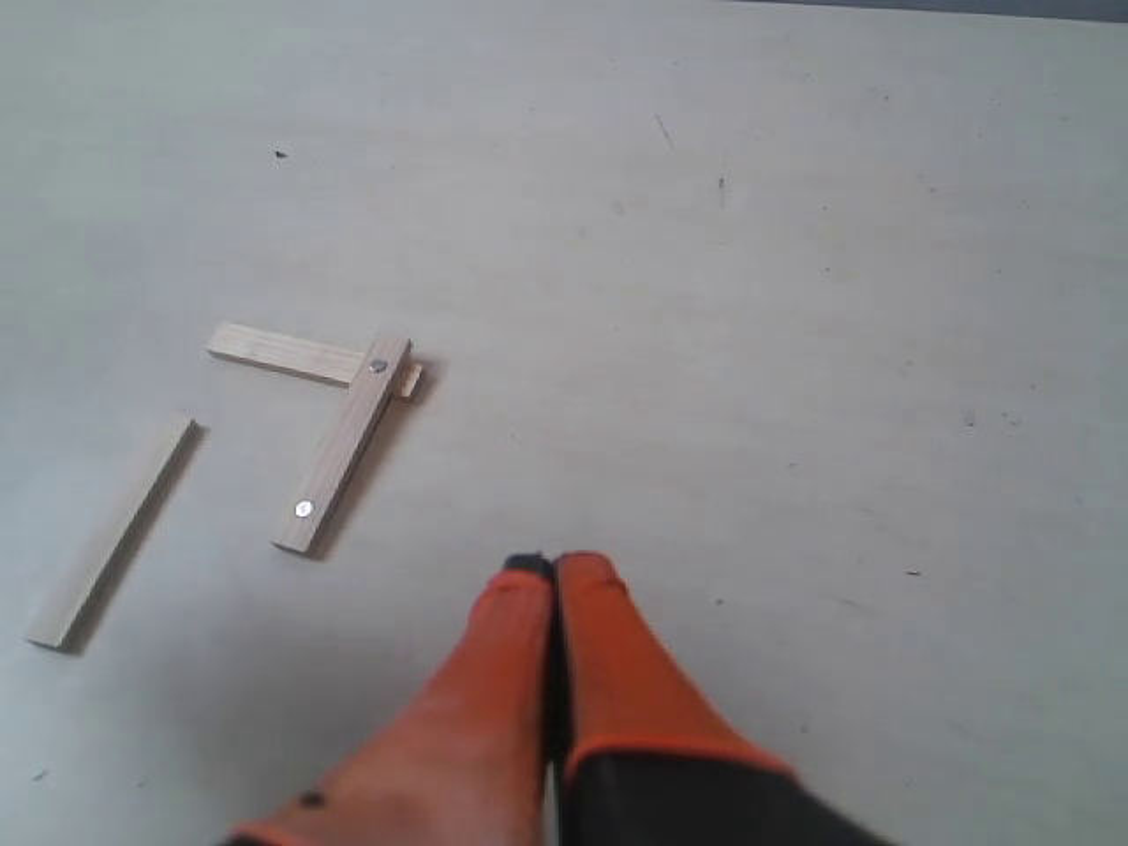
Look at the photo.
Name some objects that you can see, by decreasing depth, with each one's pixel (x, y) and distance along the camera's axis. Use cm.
wooden strip: [230, 342]; 43.0 cm
wooden strip: [307, 513]; 36.9 cm
wooden strip: [55, 626]; 35.2 cm

